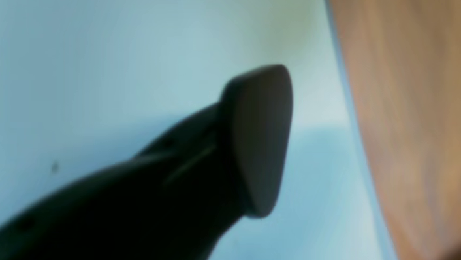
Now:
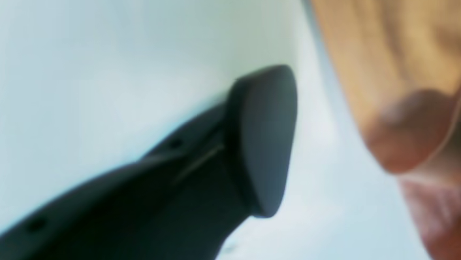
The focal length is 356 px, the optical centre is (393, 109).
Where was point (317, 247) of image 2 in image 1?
out of view
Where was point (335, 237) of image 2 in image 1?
out of view
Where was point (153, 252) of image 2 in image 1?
on the gripper
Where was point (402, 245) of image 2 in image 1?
out of view
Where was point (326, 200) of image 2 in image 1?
out of view
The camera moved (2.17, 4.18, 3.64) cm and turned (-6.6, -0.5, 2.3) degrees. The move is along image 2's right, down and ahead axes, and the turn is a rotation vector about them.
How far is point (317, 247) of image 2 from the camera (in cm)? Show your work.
Match in image 1: out of view, so can't triangulate
Estimated depth: about 12.1 cm
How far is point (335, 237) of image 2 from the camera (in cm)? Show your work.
Match in image 1: out of view, so can't triangulate
Estimated depth: about 12.2 cm
